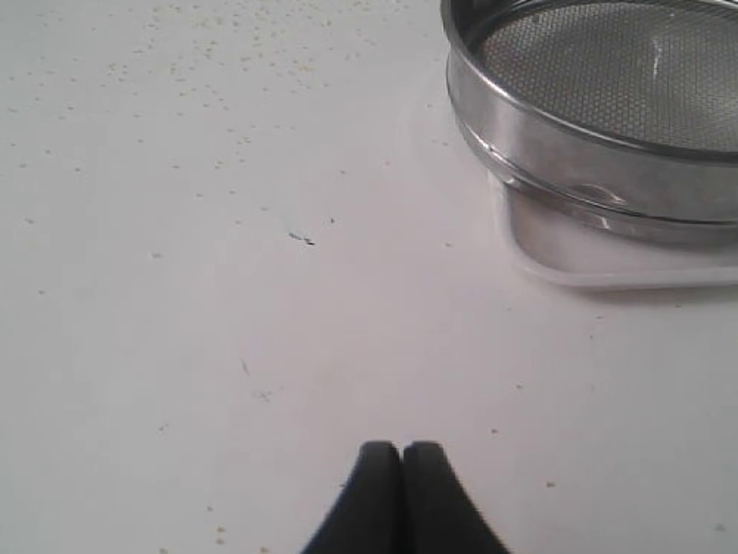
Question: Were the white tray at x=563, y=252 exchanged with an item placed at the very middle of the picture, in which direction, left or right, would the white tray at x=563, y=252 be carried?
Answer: left

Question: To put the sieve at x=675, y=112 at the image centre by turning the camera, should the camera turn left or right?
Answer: right

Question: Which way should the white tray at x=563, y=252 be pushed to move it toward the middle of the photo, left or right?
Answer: left

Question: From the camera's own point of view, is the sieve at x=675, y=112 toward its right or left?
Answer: right

